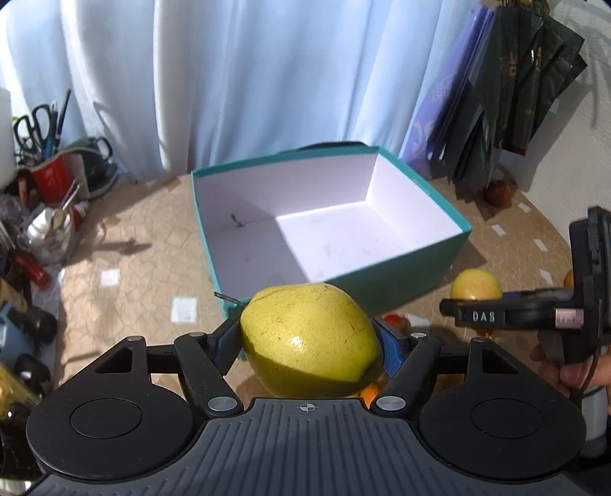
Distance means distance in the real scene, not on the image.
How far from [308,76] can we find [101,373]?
2.077 feet

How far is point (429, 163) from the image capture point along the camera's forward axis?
539 mm

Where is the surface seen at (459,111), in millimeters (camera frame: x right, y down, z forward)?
(308, -283, 464)

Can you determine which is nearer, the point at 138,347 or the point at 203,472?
the point at 203,472

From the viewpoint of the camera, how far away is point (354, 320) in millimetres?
119

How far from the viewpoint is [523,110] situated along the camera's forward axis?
0.393 meters

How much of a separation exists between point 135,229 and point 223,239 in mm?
155

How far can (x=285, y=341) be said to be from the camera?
111mm

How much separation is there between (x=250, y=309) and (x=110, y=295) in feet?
0.967

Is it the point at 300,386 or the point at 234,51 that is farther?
the point at 234,51

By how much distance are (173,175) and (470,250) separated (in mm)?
595

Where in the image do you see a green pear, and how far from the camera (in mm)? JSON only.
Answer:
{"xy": [309, 340], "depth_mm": 109}

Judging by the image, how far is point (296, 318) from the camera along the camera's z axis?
11.5 centimetres

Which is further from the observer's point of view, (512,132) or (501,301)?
(512,132)

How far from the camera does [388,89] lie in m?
0.589

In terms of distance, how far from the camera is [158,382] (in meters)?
0.247

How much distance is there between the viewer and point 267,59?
1.552 feet

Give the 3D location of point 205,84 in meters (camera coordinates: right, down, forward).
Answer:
(-0.198, -0.331, 0.472)
